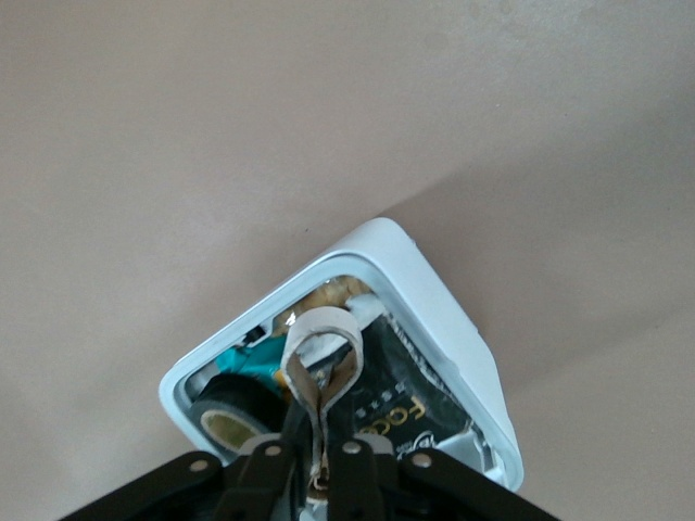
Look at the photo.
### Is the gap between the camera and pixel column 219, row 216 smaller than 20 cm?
no

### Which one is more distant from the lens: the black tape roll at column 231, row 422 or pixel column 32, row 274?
pixel column 32, row 274

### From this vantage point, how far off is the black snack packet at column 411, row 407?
approx. 18.6 cm

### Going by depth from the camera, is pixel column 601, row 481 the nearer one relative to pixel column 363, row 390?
no

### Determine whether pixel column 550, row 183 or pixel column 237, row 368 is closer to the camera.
pixel column 237, row 368

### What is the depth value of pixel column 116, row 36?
approx. 30.4 cm

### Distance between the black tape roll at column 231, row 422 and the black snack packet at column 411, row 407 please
approx. 8.9 cm

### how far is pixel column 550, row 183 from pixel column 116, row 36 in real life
approx. 32.2 cm

